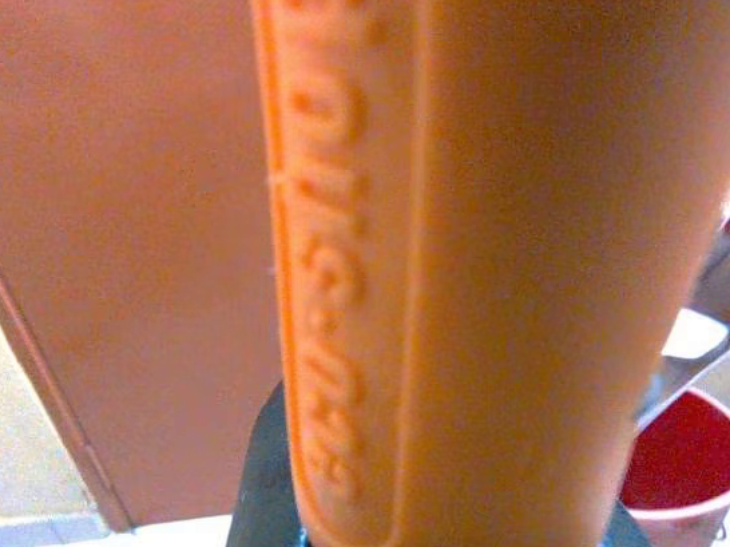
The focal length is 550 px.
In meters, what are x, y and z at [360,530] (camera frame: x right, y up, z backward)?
(-0.001, -0.032, -0.066)

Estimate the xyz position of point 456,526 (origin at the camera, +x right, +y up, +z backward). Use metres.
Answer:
(0.010, -0.029, -0.062)

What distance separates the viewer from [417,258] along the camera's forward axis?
0.051m

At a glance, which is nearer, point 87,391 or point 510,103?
point 510,103

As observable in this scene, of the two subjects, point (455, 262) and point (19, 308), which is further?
point (19, 308)

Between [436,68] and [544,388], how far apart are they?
3.2cm

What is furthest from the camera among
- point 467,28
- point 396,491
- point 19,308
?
point 19,308

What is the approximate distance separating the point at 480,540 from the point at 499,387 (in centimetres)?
2.1

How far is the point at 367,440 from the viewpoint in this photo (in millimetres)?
62

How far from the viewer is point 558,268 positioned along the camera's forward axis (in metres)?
0.049

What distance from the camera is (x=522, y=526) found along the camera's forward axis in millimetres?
61

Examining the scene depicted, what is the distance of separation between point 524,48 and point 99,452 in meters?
1.056

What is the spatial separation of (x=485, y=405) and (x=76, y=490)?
45.90 inches

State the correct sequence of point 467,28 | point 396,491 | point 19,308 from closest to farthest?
point 467,28 → point 396,491 → point 19,308

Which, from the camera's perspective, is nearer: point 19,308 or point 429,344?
point 429,344

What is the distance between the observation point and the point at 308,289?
60mm

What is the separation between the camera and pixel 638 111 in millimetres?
43

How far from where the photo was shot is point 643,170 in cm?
4.5

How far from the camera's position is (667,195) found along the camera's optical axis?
0.154 feet

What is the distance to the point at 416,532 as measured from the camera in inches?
2.52

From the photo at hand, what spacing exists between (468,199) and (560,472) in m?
0.032

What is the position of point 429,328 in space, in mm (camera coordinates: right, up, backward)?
(6, -5, -53)
